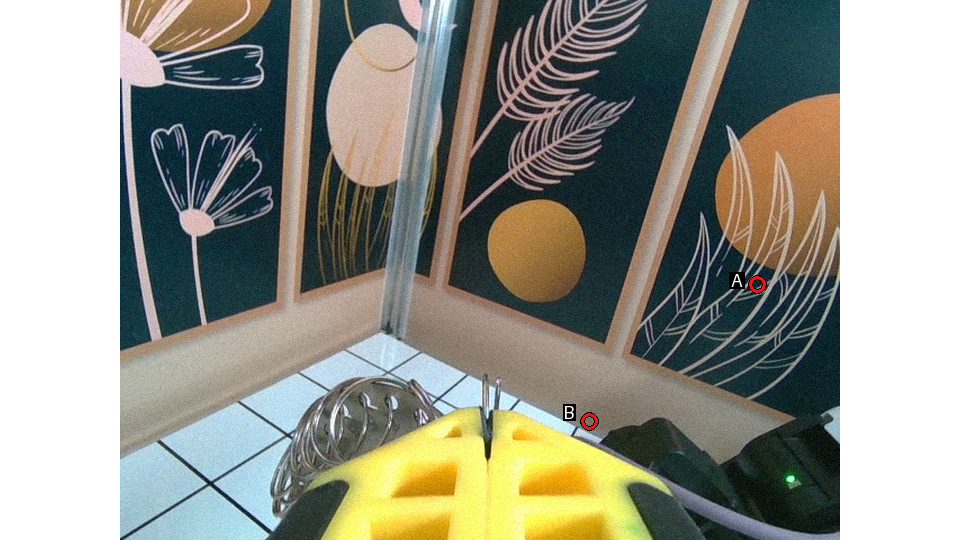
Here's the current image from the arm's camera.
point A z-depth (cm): 61.8
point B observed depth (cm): 76.7
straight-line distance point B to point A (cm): 34.6
